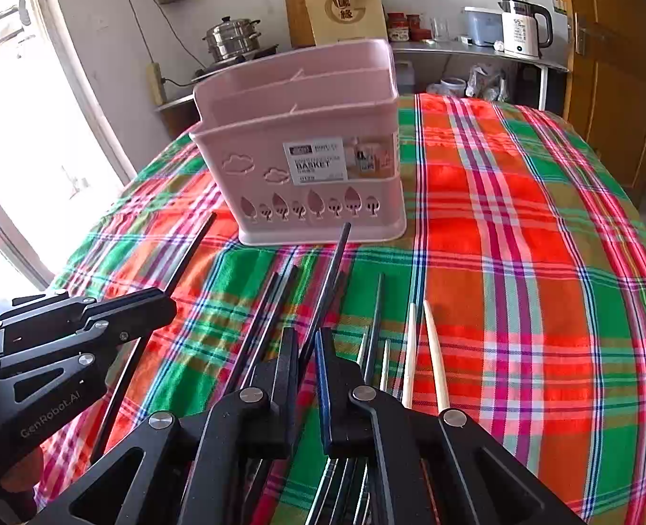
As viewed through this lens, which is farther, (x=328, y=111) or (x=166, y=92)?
(x=166, y=92)

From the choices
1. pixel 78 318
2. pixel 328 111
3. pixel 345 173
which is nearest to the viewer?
pixel 78 318

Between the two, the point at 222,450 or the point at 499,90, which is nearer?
the point at 222,450

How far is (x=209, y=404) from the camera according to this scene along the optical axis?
0.524 ft

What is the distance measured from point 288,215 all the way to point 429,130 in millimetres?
246

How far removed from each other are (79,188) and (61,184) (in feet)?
0.956

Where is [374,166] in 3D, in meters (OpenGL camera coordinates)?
(0.034, 0.063, -0.183)

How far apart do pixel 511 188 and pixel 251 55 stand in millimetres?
1197

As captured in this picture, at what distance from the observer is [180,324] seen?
0.678 ft

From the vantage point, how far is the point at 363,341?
0.560 ft

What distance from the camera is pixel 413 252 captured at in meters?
0.209

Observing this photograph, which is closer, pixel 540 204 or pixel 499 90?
pixel 540 204

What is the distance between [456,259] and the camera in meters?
0.197

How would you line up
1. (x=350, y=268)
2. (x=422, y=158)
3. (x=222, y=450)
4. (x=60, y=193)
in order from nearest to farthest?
1. (x=222, y=450)
2. (x=350, y=268)
3. (x=422, y=158)
4. (x=60, y=193)

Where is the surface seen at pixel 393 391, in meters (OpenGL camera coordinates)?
(0.040, -0.071, -0.148)

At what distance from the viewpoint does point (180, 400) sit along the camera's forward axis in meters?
0.163

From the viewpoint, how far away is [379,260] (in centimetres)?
21.2

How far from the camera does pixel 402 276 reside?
199 millimetres

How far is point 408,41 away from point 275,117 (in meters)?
1.231

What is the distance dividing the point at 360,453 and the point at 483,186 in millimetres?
266

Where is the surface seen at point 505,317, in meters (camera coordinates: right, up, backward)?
(0.118, -0.035, -0.159)

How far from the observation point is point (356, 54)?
0.646 feet

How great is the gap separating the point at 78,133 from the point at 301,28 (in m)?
1.212
